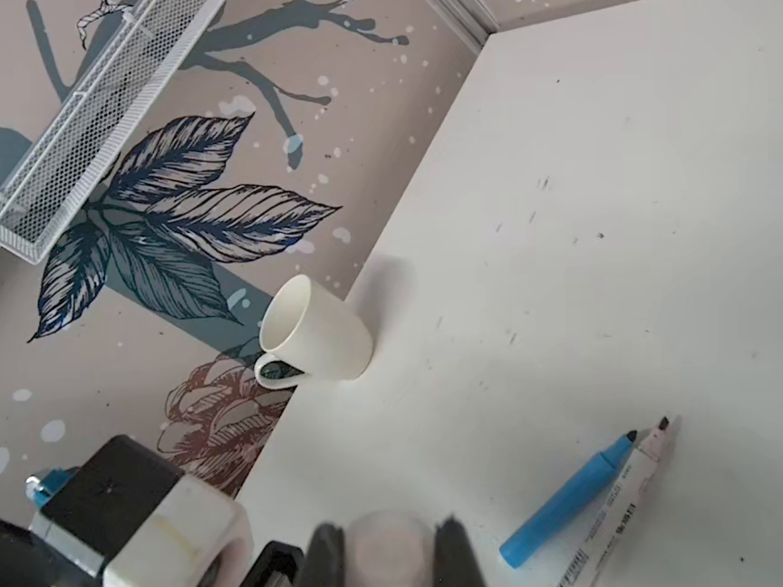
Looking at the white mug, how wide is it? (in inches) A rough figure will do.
4 inches
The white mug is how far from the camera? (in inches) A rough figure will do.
24 inches
